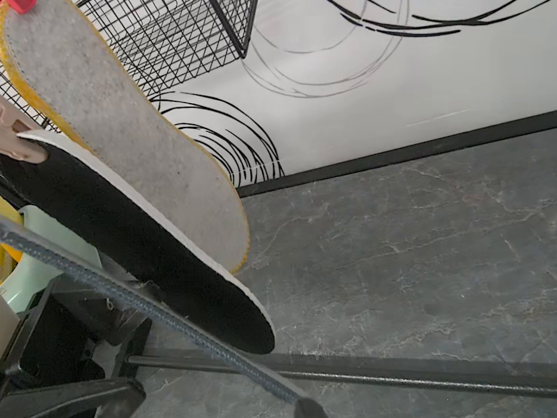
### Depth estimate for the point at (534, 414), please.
35.0 centimetres

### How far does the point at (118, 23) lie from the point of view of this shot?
45.5 centimetres

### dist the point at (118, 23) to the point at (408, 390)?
48.2 centimetres

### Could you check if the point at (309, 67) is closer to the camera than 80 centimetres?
yes

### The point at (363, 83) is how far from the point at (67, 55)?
40.2 centimetres

